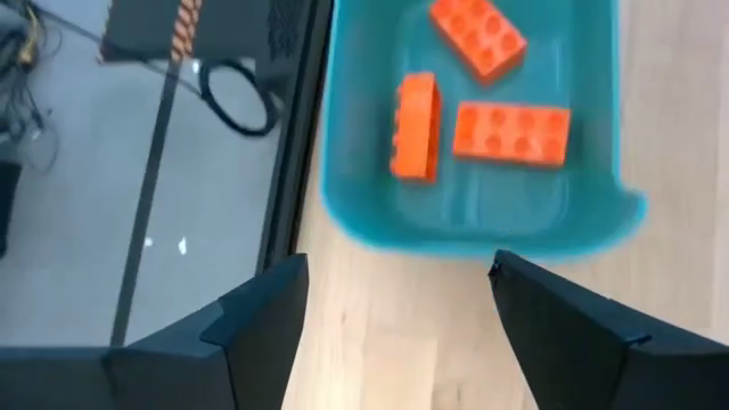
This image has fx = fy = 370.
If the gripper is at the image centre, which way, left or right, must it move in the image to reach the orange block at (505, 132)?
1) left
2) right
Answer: 2
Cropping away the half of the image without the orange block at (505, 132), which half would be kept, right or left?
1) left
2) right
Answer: 2
